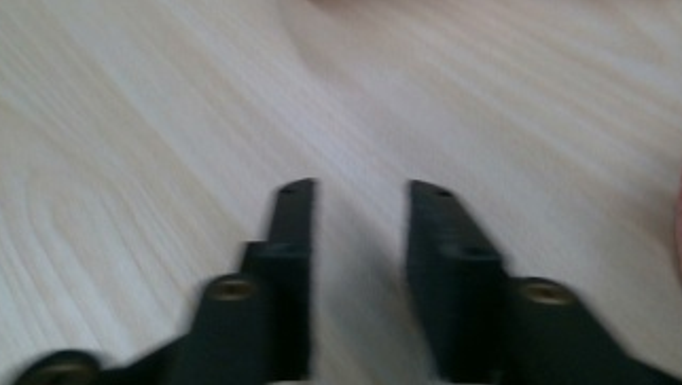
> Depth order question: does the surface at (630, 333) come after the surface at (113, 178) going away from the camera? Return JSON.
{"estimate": false}
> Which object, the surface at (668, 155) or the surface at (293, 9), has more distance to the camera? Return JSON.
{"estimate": "surface at (293, 9)"}
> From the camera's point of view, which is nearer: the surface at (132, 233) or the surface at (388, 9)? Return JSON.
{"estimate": "surface at (132, 233)"}
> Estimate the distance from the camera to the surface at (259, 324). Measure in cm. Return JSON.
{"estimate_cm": 6.1}
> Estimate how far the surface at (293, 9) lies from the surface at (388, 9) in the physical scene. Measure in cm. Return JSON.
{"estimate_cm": 3.4}
